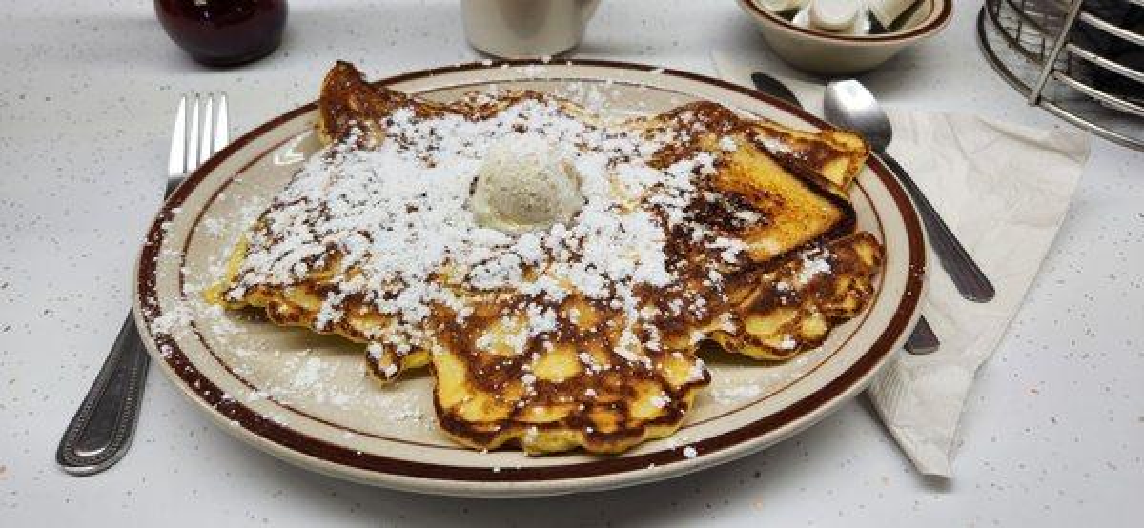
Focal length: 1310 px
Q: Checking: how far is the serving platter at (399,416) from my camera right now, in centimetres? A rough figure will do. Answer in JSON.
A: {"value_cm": 49}
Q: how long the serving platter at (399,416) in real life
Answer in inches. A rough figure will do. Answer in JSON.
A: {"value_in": 12}
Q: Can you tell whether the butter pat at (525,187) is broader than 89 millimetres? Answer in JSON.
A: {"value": false}
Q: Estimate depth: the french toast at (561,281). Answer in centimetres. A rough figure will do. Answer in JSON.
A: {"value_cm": 52}
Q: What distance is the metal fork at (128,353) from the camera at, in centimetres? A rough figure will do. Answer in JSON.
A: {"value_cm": 54}
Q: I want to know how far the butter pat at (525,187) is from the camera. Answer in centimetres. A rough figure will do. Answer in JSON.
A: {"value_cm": 54}
